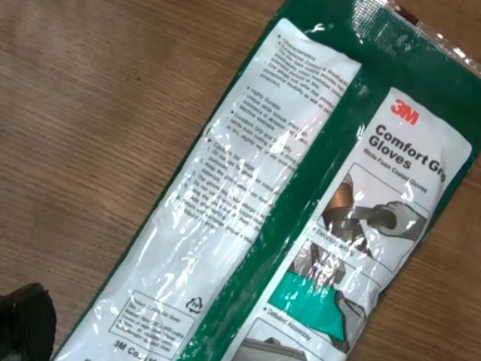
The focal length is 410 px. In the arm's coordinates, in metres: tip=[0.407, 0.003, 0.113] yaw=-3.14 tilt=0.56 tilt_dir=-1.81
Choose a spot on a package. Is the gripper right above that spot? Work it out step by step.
Package: pixel (335, 151)
Going straight down, the gripper lands at: (249, 247)
Offset right in the picture: about 0.046 m
Offset up in the picture: about 0.051 m
Picture right, in the arm's axes = (cos(yaw), sin(yaw)) = (cos(-3.14), sin(-3.14)) = (-1.000, -0.002)
Picture up, in the arm's axes = (-sin(yaw), cos(yaw)) = (0.002, -1.000)
Move = offset right * picture right + offset up * picture up = 0.046 * (-1.000, -0.002) + 0.051 * (0.002, -1.000) = (-0.046, -0.051) m
Target = tip + move = (0.407, 0.003) + (-0.046, -0.051) = (0.361, -0.048) m
Distance to move = sqrt((-0.046)^2 + (-0.051)^2) = 0.069 m
Lined up (within 0.02 m)? 0.069 >= 0.02, so no
